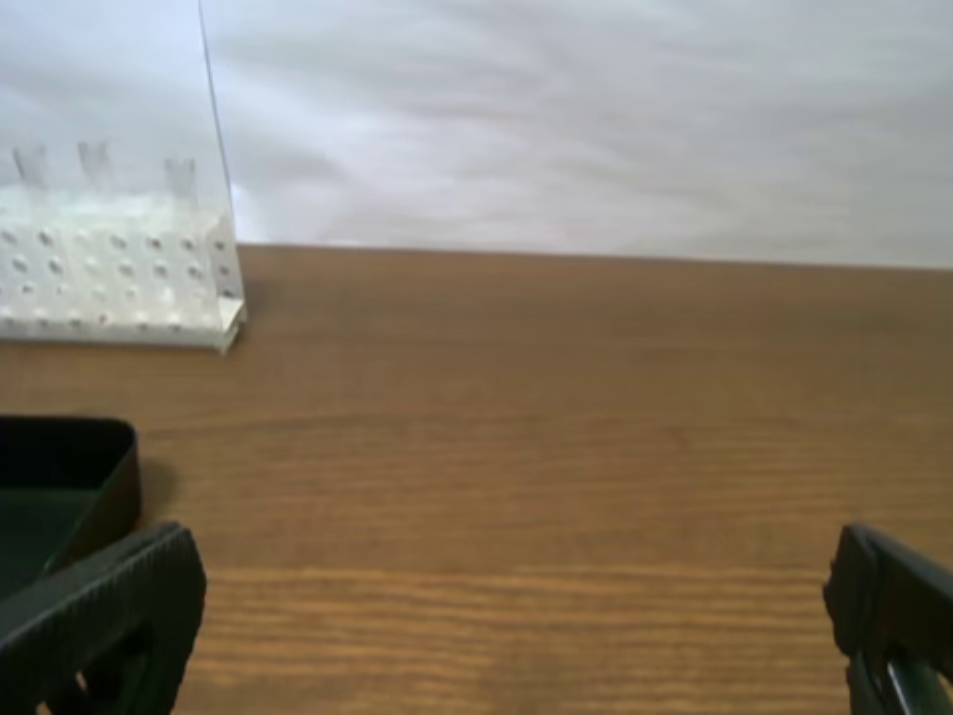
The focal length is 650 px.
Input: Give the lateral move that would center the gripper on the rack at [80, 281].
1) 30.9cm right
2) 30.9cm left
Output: 2
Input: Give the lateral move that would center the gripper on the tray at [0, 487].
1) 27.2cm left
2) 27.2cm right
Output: 1
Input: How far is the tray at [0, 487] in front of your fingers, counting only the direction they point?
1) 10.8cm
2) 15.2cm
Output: 2
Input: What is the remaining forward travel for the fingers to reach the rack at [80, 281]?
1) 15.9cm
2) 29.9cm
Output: 2
